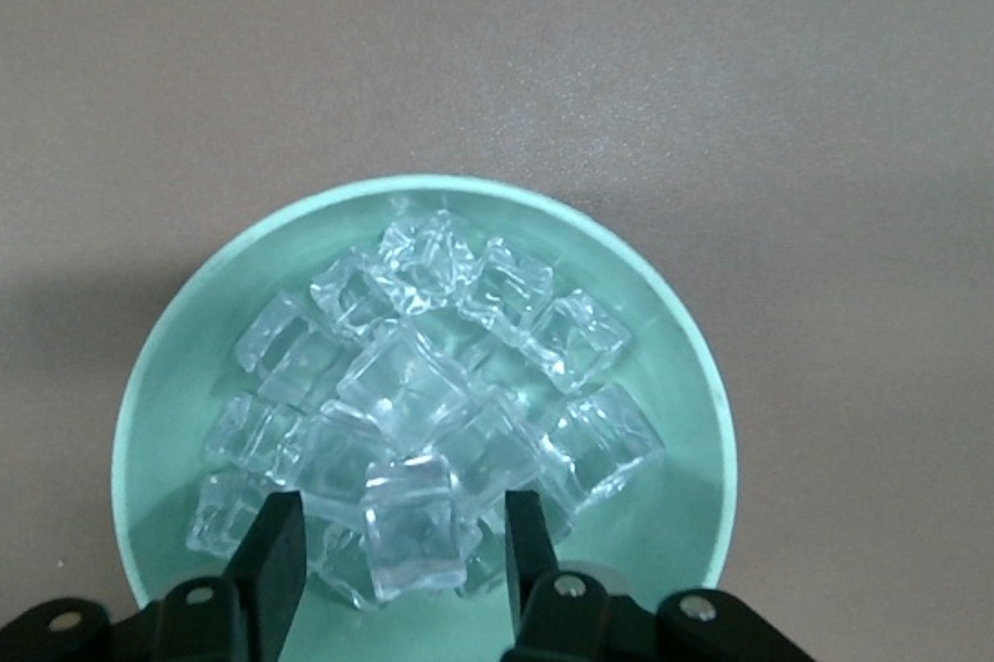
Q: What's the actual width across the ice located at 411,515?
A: roughly 2.2 centimetres
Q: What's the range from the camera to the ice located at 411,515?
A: roughly 16.7 centimetres
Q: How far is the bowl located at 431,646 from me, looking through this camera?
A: roughly 17.8 centimetres
